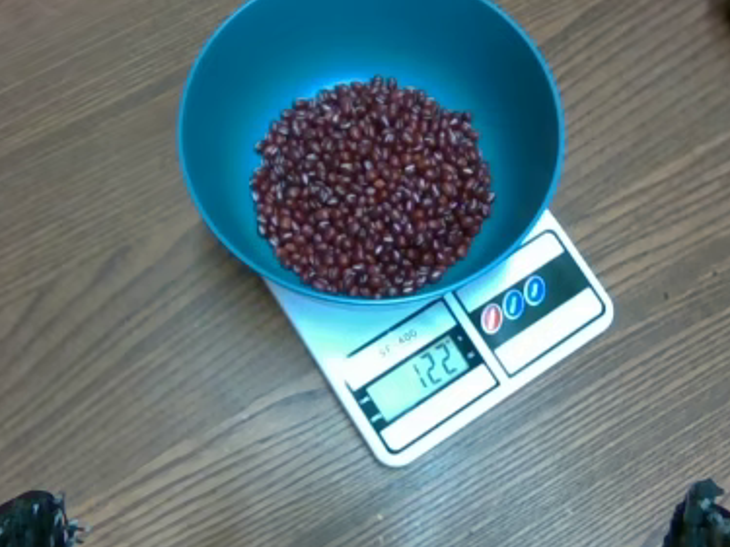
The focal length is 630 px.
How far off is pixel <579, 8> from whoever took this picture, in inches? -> 16.7 inches
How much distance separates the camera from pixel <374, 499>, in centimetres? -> 32.2 centimetres
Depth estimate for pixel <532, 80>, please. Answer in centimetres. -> 29.6 centimetres
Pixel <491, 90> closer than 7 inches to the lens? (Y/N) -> N
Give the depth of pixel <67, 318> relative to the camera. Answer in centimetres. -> 35.5 centimetres
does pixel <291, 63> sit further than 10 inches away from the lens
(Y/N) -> Y
